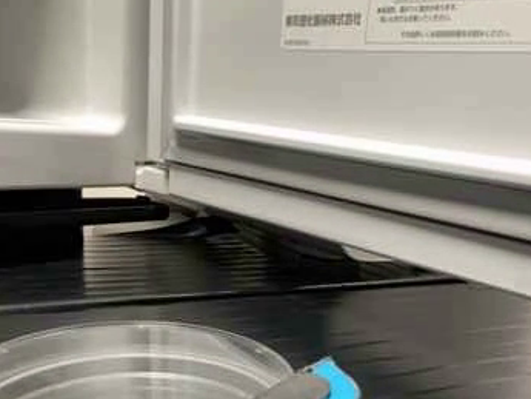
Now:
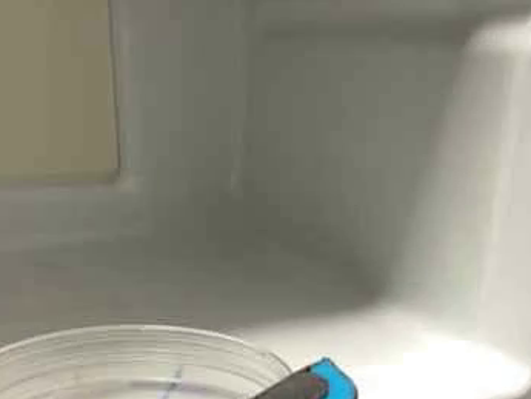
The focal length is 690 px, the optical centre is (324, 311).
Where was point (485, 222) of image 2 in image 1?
[83, 23]
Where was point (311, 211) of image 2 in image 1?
out of view
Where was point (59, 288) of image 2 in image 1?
out of view
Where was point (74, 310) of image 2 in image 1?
out of view
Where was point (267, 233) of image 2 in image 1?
out of view
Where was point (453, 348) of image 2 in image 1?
[73, 120]
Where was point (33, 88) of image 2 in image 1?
out of view
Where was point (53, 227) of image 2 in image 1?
out of view
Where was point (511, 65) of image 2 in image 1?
out of view
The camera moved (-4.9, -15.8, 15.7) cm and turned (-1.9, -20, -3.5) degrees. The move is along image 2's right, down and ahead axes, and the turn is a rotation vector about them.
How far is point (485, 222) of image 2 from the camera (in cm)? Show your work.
Match in image 1: (83, 23)
Lens distortion: small
Corrected for the turn = (83, 23) rotated by (1.9, 20, 3.5) degrees = (349, 5)
Disparity in y = 5 - 222 = -217 px
Pixels from centre = 5 - 311 = -306 px
Depth = (focal length * move down - pixels from centre * move ahead) / disparity = (690 * (-15.8) - (-306) * 15.7) / (-217) = (-10902 - (-4804.2)) / (-217) = -6097.8 / (-217) = 28.1 cm
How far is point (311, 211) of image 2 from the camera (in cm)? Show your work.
Match in image 1: out of view, so can't triangulate
Depth: about 41.3 cm
